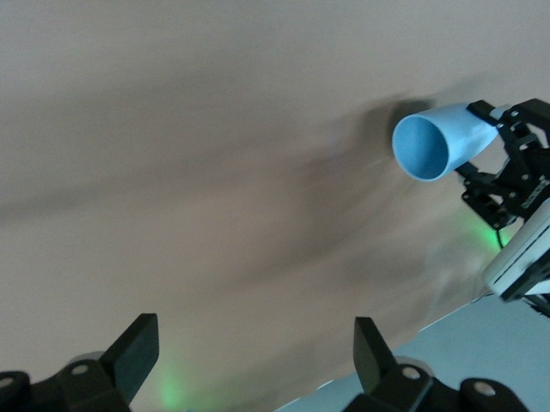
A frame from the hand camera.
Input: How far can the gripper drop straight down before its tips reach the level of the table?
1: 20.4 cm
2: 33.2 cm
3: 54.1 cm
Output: 1: 20.4 cm
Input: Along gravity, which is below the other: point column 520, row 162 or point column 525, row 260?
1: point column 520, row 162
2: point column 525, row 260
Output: 1: point column 520, row 162
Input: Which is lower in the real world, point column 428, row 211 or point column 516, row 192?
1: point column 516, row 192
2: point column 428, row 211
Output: 2: point column 428, row 211
